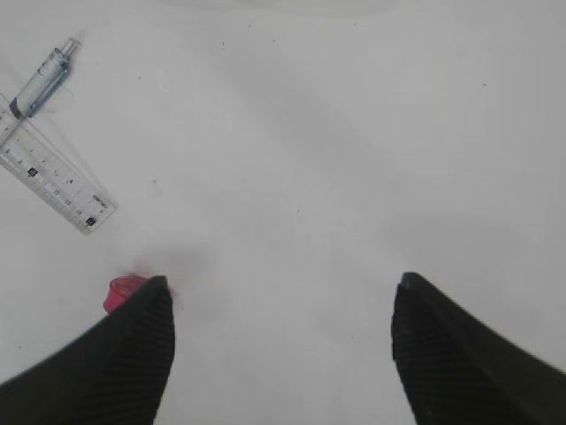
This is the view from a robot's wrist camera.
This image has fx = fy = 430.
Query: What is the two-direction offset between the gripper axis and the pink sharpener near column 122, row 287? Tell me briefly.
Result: It's 4.1 inches to the left and 4.2 inches down.
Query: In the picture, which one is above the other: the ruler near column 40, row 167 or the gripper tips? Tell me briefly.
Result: The ruler near column 40, row 167 appears above the gripper tips in the picture.
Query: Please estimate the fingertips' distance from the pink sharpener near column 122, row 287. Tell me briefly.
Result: That's about 8.2 inches.
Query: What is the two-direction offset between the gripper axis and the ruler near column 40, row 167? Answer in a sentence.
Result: The gripper should go 6.4 inches to the left and 1.3 inches down.
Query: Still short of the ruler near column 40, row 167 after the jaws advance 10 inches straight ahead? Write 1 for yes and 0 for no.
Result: 0
